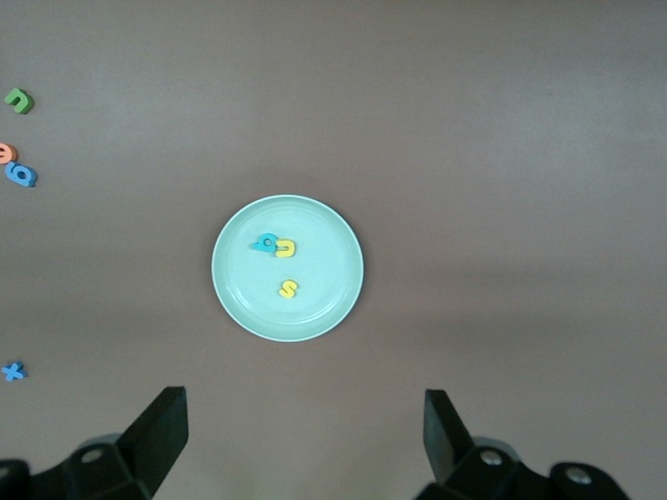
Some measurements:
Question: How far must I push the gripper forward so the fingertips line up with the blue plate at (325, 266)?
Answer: 38.7 centimetres.

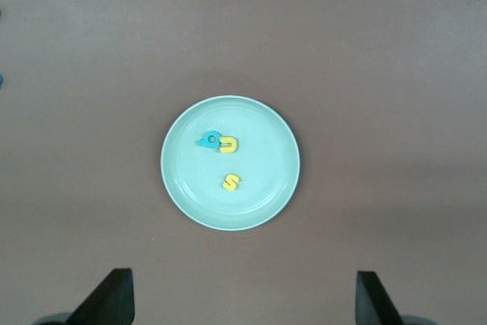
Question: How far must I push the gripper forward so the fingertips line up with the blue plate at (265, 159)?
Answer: 39.8 centimetres.

